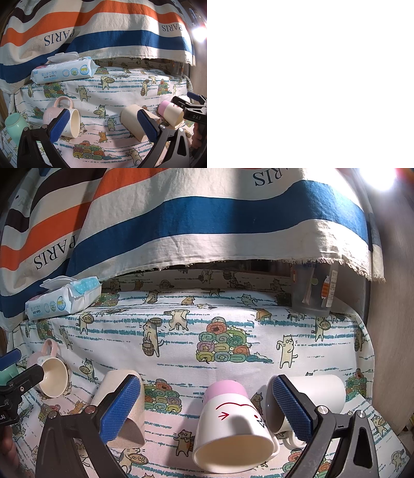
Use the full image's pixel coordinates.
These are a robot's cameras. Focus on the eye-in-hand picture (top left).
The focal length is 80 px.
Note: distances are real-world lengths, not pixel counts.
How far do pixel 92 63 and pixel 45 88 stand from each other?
0.546ft

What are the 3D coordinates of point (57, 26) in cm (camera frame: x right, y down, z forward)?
(-14.3, -18.6, 16.3)

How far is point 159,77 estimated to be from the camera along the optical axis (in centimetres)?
24.5

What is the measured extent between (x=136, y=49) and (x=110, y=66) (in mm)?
131

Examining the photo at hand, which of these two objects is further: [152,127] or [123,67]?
[123,67]

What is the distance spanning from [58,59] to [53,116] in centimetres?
17.2

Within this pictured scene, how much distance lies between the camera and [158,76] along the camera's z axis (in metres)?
0.25

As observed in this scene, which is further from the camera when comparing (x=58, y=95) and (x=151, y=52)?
(x=151, y=52)

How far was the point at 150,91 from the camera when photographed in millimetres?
243

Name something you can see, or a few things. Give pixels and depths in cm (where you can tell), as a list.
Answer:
- pink handled mug (73,124): 21.6 cm
- cat-print tablecloth (116,88): 22.7 cm
- tan cup (137,121)
- mint cup (14,126)

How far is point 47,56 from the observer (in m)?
0.21

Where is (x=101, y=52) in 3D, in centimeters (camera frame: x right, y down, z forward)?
(-0.5, -12.6, 28.3)

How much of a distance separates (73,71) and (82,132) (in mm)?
178

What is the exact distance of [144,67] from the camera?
15.17 inches

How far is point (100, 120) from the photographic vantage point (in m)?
0.24

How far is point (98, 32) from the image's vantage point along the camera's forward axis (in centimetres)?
22.2

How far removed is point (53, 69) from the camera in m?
0.18

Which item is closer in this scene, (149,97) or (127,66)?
(149,97)
